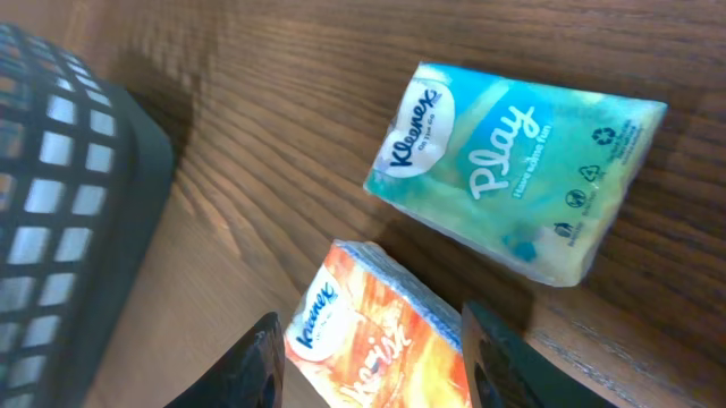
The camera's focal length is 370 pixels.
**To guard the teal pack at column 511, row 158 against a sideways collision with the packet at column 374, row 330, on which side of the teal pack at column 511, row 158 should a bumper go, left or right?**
left

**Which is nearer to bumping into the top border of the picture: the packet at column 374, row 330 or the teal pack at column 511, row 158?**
the teal pack

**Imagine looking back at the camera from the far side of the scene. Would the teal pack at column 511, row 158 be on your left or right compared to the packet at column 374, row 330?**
left

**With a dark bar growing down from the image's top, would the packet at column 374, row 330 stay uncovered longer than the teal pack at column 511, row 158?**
yes

